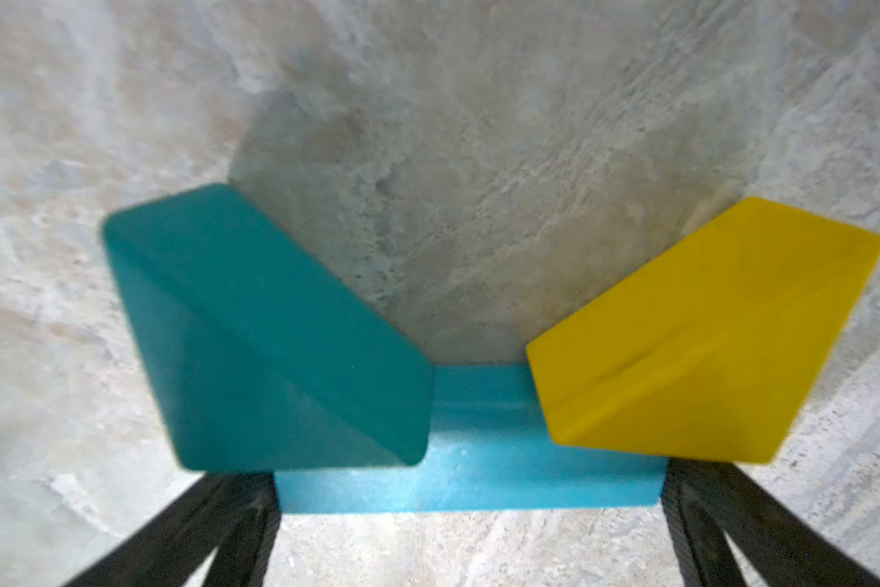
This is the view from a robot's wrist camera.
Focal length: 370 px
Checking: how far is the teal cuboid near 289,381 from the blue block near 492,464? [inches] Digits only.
1.9
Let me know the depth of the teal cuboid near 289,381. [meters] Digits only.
0.061
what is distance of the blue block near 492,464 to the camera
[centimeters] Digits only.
8.3
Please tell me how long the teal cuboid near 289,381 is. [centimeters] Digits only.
5.4
